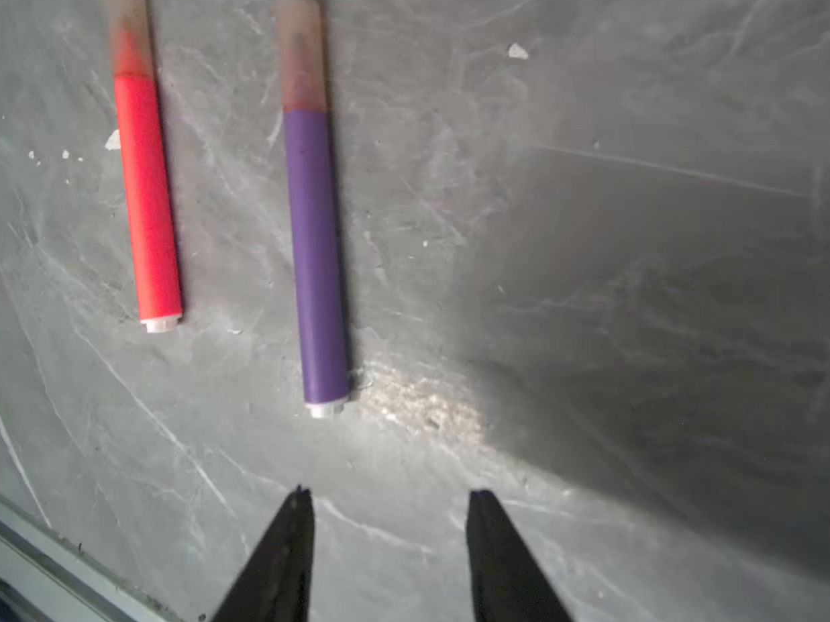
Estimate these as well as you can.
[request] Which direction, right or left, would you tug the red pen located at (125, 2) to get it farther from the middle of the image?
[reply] left
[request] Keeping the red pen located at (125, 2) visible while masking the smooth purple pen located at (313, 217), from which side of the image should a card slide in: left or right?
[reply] right
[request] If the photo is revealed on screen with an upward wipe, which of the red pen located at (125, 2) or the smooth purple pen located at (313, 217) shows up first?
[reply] the smooth purple pen
